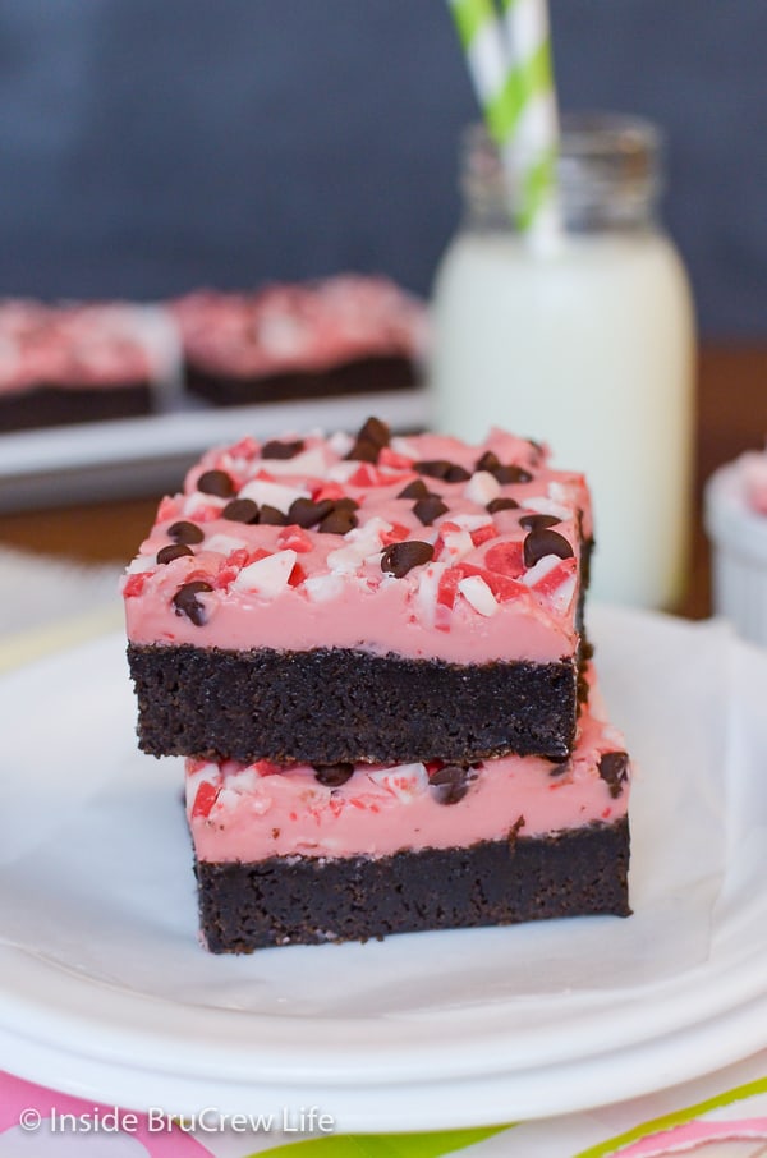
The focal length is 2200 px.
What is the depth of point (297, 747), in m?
0.312
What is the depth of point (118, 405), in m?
0.566
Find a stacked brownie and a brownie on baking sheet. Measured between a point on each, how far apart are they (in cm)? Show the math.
Stacked brownie: at (381, 688), depth ≈ 30.8 cm
Brownie on baking sheet: at (301, 341), depth ≈ 57.3 cm
Gap across the image ≈ 8.0 cm
Depth gap = 57.3 − 30.8 = 26.5 cm
Distance = √(gap across the image² + depth gap²) = √(8.0² + 26.5²) = 27.7 cm
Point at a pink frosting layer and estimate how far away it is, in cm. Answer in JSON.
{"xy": [349, 565], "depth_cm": 30.4}
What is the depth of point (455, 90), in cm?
70.6
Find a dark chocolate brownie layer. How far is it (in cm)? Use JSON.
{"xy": [347, 706], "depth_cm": 30.9}
